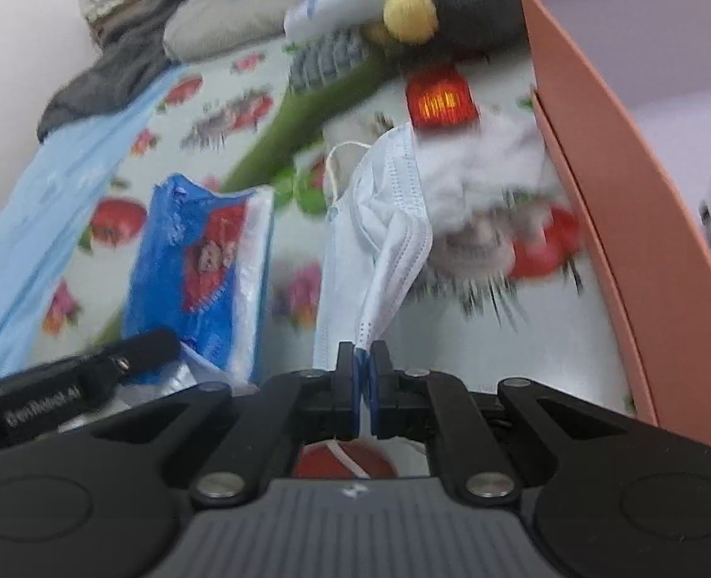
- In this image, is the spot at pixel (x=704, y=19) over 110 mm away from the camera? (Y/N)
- Y
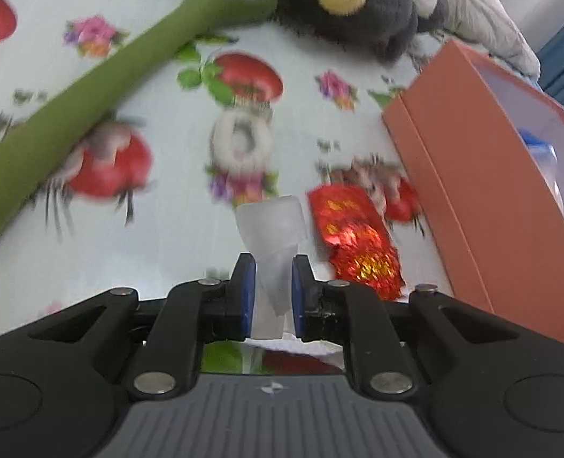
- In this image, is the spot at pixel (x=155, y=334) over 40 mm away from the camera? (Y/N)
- Y
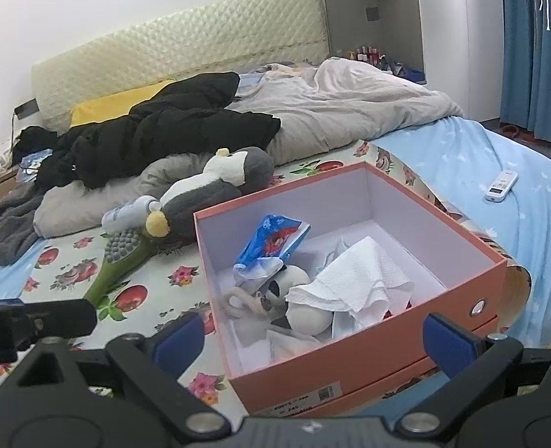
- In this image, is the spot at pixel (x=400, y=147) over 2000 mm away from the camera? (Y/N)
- N
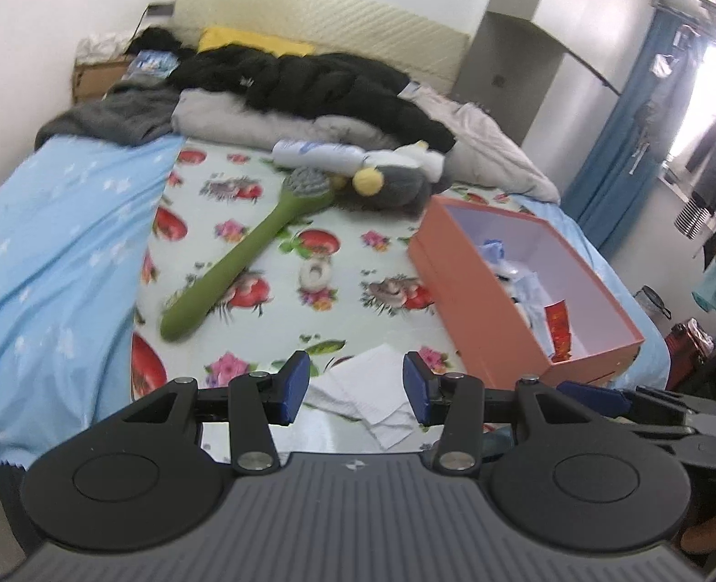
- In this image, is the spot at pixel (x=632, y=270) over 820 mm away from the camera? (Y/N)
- Y
